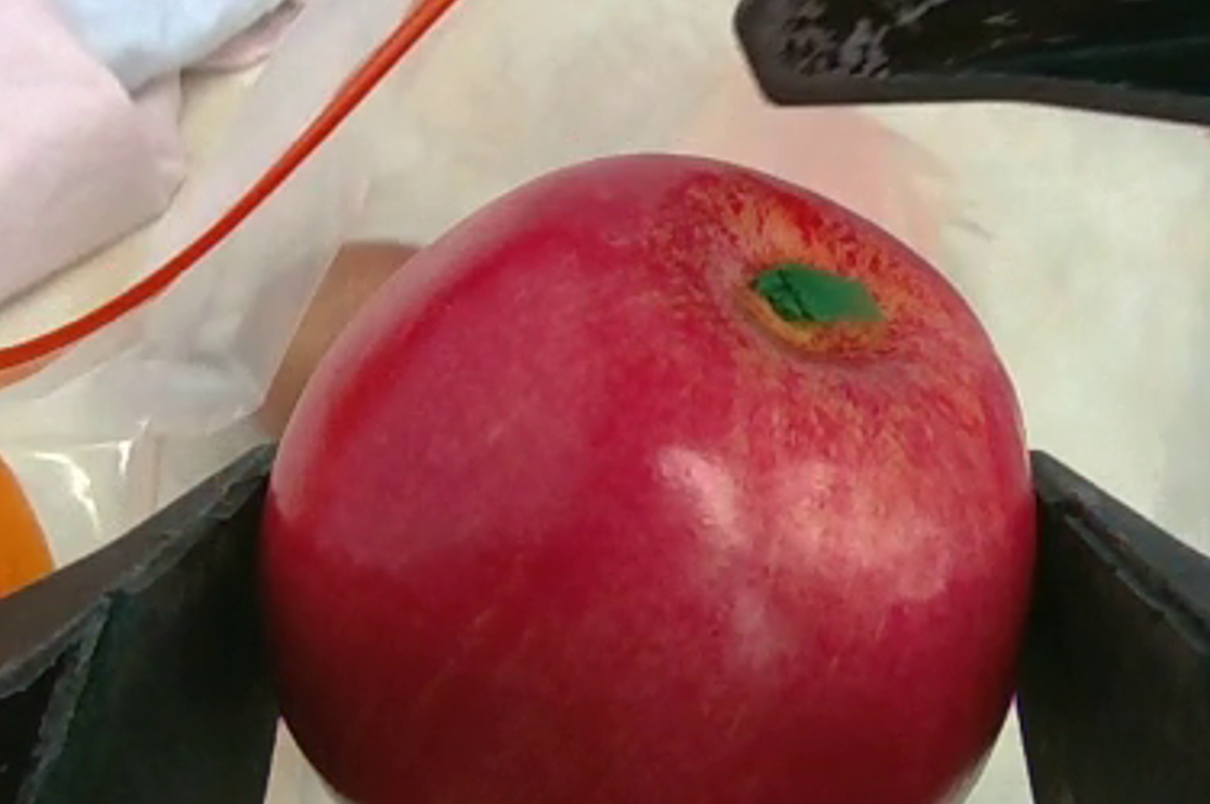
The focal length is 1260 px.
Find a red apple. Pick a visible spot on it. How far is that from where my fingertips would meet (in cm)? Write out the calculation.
Where the fingertips would meet: pixel (655, 486), depth ≈ 14.9 cm
Red apple: pixel (648, 512), depth ≈ 9.5 cm
Forward = object depth - fingertip depth = 9.5 - 14.9 = -5.4 cm
Right of the fingertips ≈ -0.1 cm
Down from the fingertips ≈ -0.5 cm
Distance = √(forward² + right² + down²) = √((-5.4)² + (-0.1)² + (-0.5)²) = 5.4 cm
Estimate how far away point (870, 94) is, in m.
0.131
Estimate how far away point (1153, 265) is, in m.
0.447
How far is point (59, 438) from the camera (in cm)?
32.5
